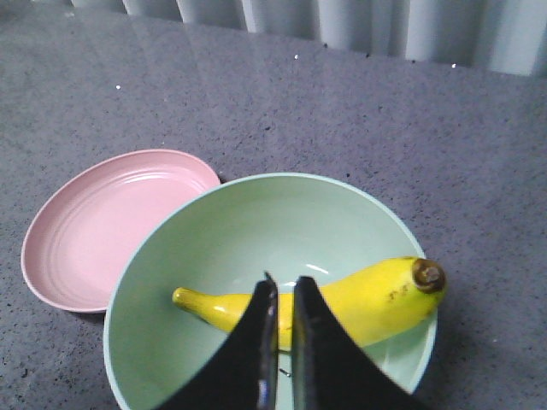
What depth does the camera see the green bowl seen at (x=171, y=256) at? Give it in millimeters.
316 mm
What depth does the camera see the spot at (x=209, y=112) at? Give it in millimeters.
563 mm
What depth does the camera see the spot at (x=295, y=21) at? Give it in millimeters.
645 mm
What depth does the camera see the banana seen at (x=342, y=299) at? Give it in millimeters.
253 mm
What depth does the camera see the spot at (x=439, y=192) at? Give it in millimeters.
409 mm
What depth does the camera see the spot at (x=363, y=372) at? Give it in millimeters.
70 mm
